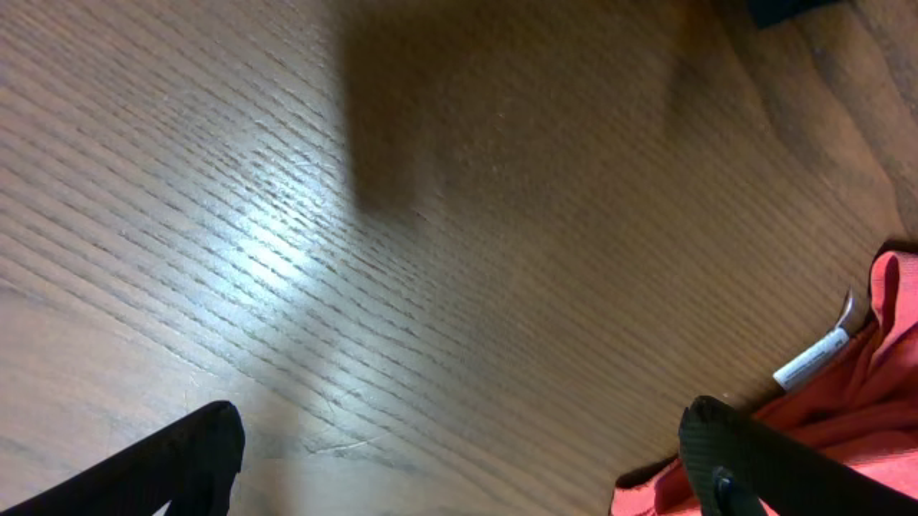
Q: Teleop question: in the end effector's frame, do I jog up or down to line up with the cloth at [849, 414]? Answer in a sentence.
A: Move down.
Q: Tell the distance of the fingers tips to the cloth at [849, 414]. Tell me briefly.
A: 18.4 cm from the fingertips.
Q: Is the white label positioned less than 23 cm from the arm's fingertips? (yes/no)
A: Yes.
